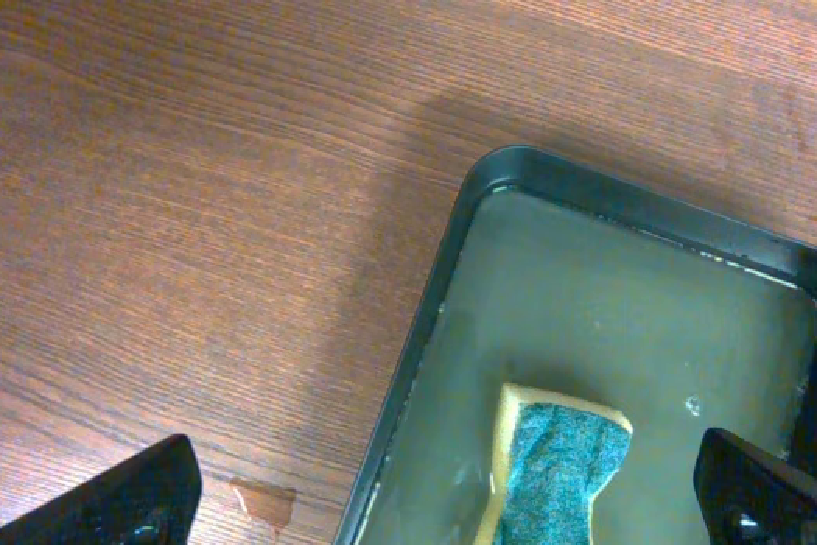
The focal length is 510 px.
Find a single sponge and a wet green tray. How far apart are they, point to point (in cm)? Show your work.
Single sponge: at (551, 469), depth ≈ 20.7 cm
Wet green tray: at (466, 249), depth ≈ 24.4 cm
Gap across the image ≈ 9.9 cm
Depth gap = 24.4 − 20.7 = 3.7 cm
Distance = √(gap across the image² + depth gap²) = √(9.9² + 3.7²) = 10.6 cm
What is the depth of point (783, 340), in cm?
24.1
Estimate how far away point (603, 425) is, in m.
0.209
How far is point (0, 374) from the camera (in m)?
0.240
